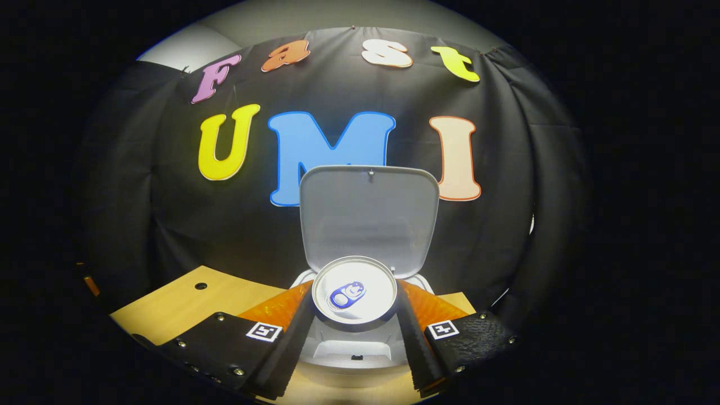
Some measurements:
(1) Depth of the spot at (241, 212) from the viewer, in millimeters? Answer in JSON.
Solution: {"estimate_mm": 480}
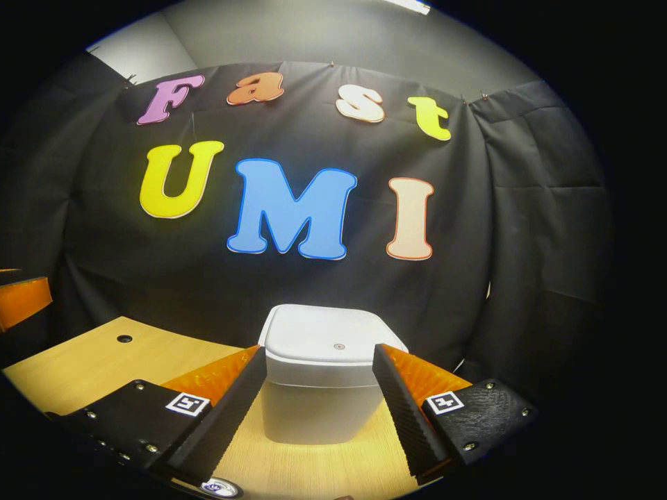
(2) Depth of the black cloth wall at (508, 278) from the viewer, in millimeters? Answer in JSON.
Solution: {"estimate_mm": 605}
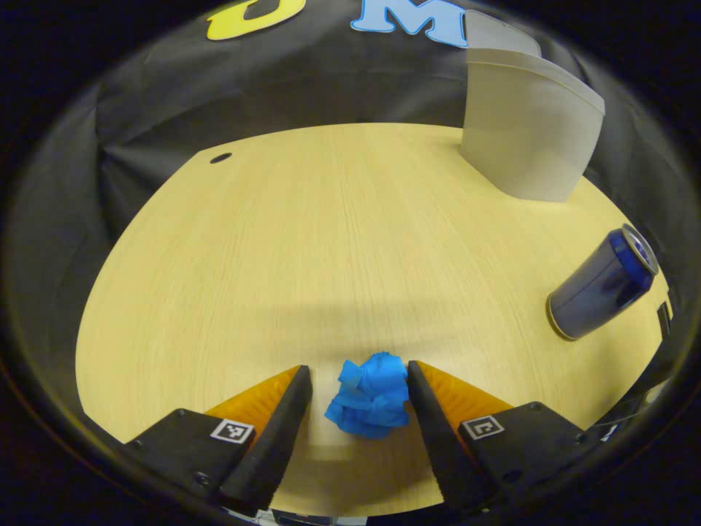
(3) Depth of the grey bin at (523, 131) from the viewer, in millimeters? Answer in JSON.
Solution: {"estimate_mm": 211}
